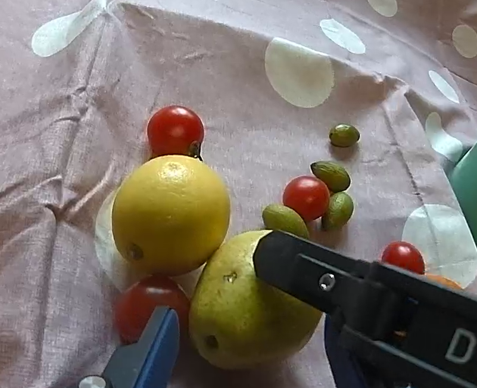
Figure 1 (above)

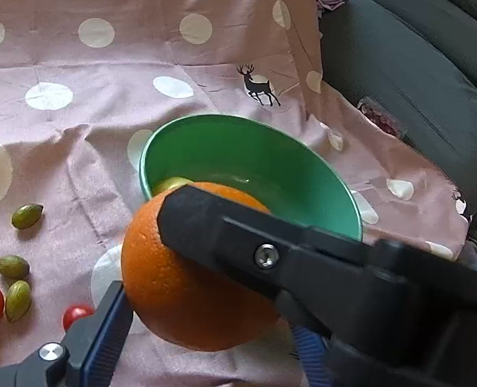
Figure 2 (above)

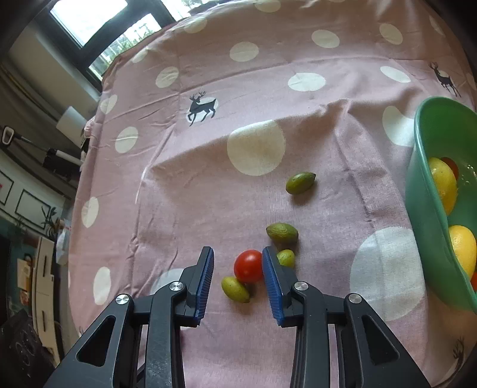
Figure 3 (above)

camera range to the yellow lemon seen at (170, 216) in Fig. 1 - 5.4 inches.
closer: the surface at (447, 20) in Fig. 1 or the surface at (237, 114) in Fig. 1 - The surface at (237, 114) in Fig. 1.
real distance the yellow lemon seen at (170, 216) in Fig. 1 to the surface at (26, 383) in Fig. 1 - 3.3 inches.
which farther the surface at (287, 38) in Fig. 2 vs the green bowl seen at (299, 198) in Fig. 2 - The surface at (287, 38) in Fig. 2.
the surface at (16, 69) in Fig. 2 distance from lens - 14.7 inches.
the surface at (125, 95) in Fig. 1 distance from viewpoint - 8.4 inches.
